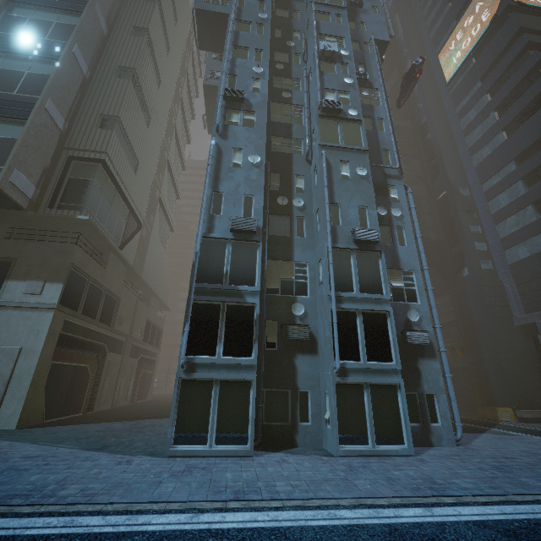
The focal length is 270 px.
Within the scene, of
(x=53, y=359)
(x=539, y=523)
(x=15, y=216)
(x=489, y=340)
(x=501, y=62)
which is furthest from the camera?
(x=501, y=62)

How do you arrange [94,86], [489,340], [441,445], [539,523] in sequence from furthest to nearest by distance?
[489,340], [94,86], [441,445], [539,523]

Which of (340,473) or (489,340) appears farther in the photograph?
(489,340)

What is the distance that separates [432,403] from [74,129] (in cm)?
2915

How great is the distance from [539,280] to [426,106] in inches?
995

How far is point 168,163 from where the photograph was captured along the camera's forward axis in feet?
120

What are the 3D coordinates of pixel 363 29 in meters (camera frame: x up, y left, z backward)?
(21.23, -8.14, -23.80)

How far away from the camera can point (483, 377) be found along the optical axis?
2425 centimetres

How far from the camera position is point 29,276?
16016 mm

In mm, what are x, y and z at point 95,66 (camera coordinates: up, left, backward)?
(17370, 14924, -23016)

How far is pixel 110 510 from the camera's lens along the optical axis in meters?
5.48

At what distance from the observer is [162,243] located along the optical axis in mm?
37781

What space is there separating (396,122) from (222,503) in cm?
4420

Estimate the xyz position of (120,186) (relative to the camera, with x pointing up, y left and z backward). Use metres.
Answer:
(7.05, 12.58, -22.69)

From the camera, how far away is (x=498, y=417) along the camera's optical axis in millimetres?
22172

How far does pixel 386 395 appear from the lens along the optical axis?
11.0 m

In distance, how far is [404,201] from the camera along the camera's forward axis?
54.9 ft

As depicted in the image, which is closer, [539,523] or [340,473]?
[539,523]

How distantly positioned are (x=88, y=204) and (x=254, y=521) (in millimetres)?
21186

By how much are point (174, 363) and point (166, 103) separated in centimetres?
5579

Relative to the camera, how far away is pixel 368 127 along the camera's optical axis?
19109mm

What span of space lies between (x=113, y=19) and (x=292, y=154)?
24432 millimetres

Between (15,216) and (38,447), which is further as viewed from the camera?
(15,216)
